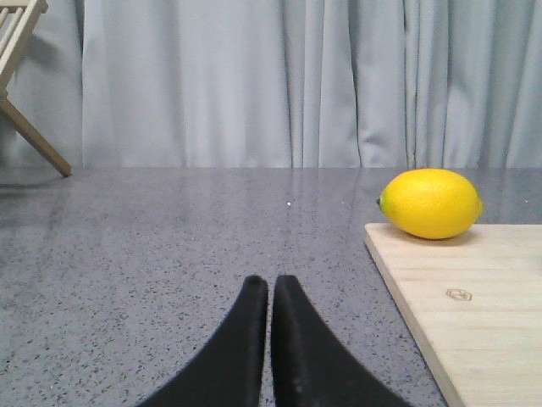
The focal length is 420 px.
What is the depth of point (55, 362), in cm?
26.4
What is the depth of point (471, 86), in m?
0.71
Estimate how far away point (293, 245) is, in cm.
43.0
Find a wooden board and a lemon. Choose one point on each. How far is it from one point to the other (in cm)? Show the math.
Wooden board: pixel (466, 292), depth ≈ 30.8 cm
Lemon: pixel (429, 203), depth ≈ 36.9 cm
Difference in the image plane ≈ 6.3 cm
Depth difference = 36.9 - 30.8 = 6.1 cm
Distance = sqrt(difference in the image plane^2 + depth difference^2) = sqrt(6.3^2 + 6.1^2) = 8.8 cm
